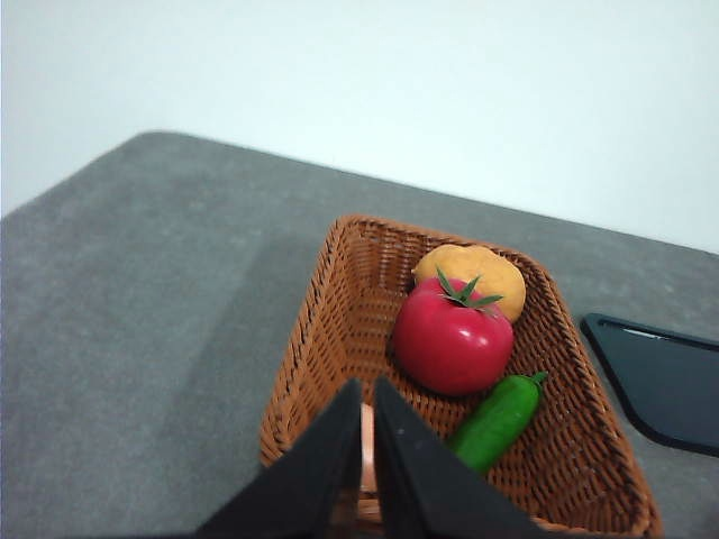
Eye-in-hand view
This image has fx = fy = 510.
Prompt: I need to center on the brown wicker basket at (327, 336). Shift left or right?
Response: Left.

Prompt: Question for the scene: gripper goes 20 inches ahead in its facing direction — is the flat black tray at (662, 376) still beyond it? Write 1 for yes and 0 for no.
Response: 0

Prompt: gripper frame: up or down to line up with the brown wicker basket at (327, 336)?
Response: Down.

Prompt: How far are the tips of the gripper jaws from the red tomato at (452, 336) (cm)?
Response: 21.1 centimeters.

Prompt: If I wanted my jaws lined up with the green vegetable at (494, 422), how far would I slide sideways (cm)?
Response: 7.6 centimeters to the right.

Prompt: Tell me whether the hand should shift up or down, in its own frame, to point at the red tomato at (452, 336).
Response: Down.

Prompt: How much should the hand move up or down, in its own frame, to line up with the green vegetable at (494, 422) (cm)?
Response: 12.4 centimeters down.

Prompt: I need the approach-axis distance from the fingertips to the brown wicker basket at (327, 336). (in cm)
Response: 19.9 centimeters.

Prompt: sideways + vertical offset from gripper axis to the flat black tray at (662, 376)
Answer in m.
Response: 0.261 meters to the right / 0.178 meters down.

